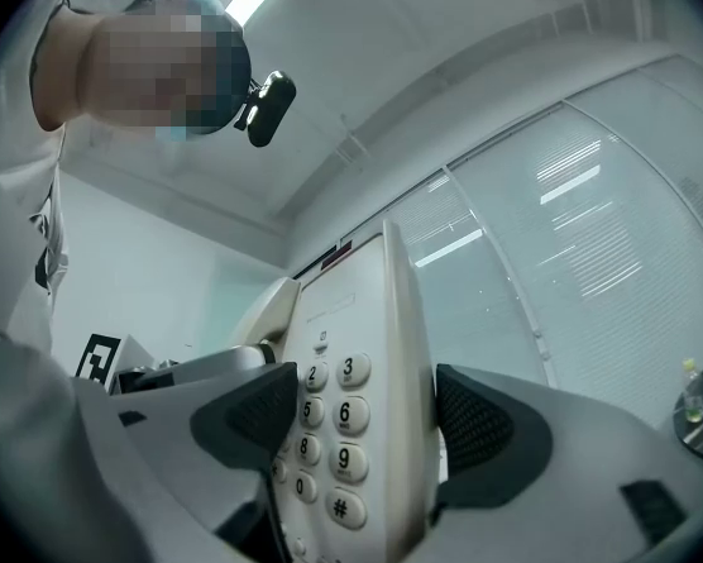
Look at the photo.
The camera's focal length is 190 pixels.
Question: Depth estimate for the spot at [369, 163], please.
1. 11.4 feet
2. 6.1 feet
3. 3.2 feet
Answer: 2

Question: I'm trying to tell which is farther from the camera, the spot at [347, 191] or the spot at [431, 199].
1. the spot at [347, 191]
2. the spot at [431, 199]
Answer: 1

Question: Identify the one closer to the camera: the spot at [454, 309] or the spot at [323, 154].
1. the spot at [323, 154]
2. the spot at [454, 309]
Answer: 2

